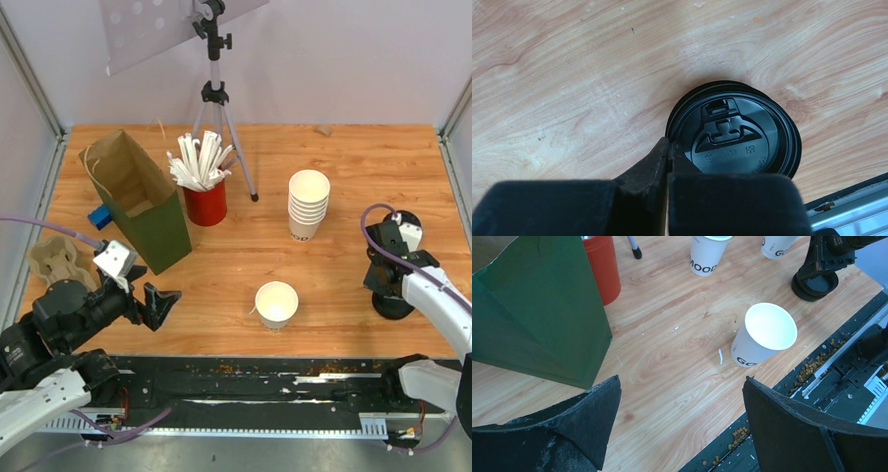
How far would the fingers have to move in a straight line to touch the black lid at pixel (x=737, y=132)? Roughly is fine. Use a full sentence.
Measured from the fingertips, the black lid at pixel (x=737, y=132) is 49 millimeters away.

